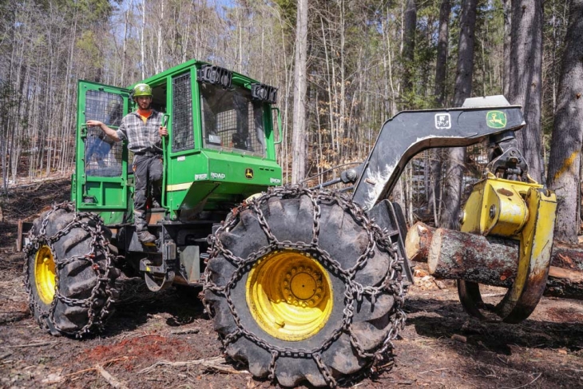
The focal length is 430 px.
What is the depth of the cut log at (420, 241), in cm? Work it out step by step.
Edge pixels: (423, 223), (413, 261)
Actual span ≈ 38.4 cm
Span in the image = √((423 − 413)² + (261 − 223)²) = 39 px
Distance from the camera = focal length × actual span ÷ span in the image = 430 × 38.4 ÷ 39 = 423.4 cm
